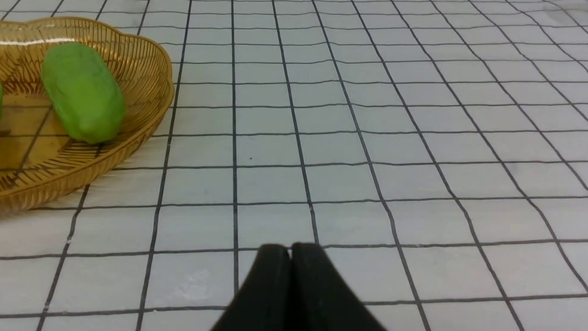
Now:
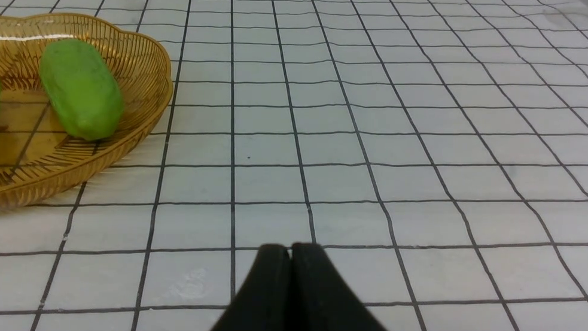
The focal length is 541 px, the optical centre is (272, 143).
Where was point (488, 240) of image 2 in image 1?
[491, 237]
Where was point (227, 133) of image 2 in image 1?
[228, 134]
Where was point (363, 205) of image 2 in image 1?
[365, 204]
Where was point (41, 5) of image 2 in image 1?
[42, 9]
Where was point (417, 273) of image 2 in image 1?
[420, 271]
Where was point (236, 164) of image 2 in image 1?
[238, 165]
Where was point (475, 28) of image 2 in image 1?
[476, 25]
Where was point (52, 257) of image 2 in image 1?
[56, 260]
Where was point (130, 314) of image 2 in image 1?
[134, 316]
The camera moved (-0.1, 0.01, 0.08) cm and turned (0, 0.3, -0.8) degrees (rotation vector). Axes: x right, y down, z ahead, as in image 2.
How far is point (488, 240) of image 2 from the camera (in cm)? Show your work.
Match in image 1: (491, 237)
Lens distortion: small
With the camera's turn undone = (491, 237) rotated by (0, -0.3, 0.8) degrees = (486, 240)
Parallax in x = 486 − 488 = -2 px, too small to triangulate
Estimated depth ≈ 33.7 cm
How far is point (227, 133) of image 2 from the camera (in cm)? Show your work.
Match in image 1: (228, 134)
Lens distortion: small
With the camera's turn undone = (228, 134) rotated by (0, -0.3, 0.8) degrees = (225, 133)
Parallax in x = 225 − 227 = -2 px, too small to triangulate
Estimated depth ≈ 41.6 cm
